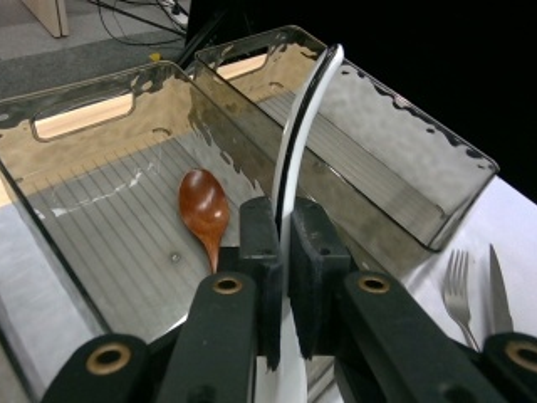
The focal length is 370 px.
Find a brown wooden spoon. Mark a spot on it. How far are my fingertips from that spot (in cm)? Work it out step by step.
Where the fingertips would meet: at (279, 226), depth ≈ 11.4 cm
Brown wooden spoon: at (202, 197), depth ≈ 29.2 cm
Forward = object depth − fingertip depth = 29.2 − 11.4 = 17.8 cm
Right of the fingertips ≈ -4.6 cm
Down from the fingertips ≈ -1.1 cm
Total distance = √(forward² + right² + down²) = √(17.8² + (-4.6)² + (-1.1)²) = 18.4 cm
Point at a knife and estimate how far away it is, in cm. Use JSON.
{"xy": [500, 318], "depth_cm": 30.7}
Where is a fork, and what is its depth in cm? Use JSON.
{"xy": [457, 272], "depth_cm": 34.1}
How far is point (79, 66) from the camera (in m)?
1.364
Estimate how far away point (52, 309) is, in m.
0.238
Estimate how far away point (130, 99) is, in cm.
30.8
